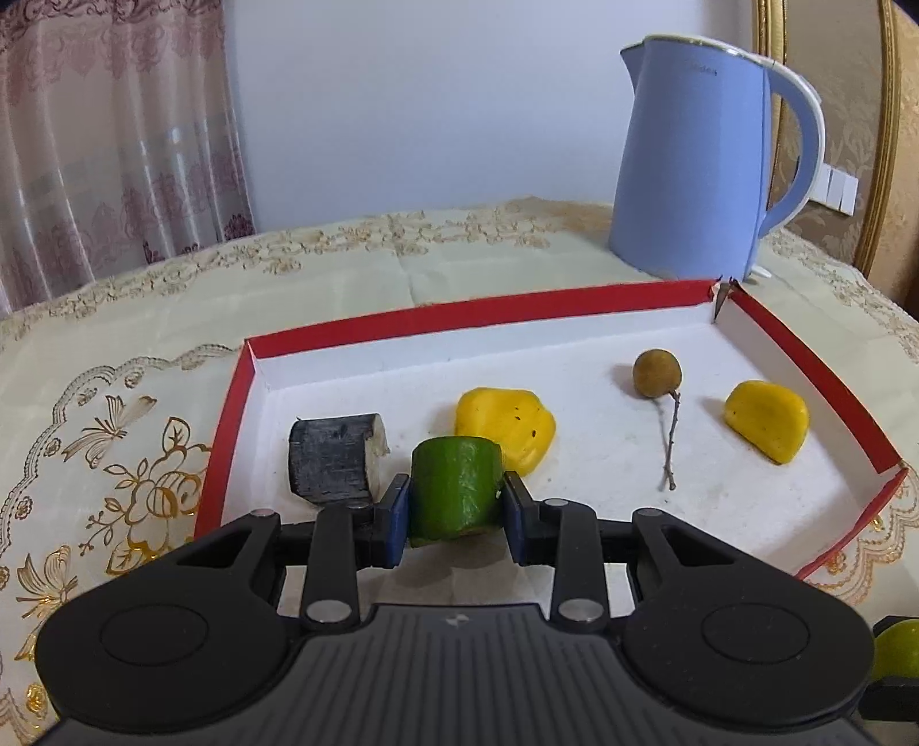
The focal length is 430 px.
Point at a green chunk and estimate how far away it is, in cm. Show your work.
Location: (458, 472)
Edge pixels: (454, 538), (457, 436)
Size in pixels = √((457 - 454)² + (538 - 436)²) = 102 px
Actual size ≈ 3.1 cm
Depth = focal length · actual size / size in pixels = 430 · 3.1 / 102 = 13.1 cm
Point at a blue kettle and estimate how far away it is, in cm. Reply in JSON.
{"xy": [690, 216], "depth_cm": 31.3}
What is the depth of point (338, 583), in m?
0.067
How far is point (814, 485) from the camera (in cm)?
16.3
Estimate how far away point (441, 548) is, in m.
0.155
